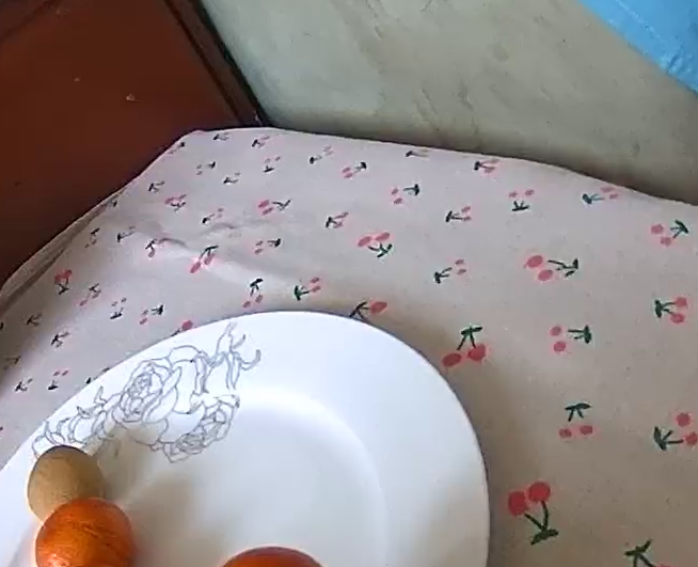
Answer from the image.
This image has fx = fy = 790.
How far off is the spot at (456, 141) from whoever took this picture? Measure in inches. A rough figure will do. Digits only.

16

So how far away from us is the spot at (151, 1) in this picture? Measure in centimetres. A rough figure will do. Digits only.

46

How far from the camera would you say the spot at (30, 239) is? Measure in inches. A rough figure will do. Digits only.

18

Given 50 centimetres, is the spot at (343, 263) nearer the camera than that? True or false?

true

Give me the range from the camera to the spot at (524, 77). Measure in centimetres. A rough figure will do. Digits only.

34

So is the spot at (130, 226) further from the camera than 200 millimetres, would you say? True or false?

true

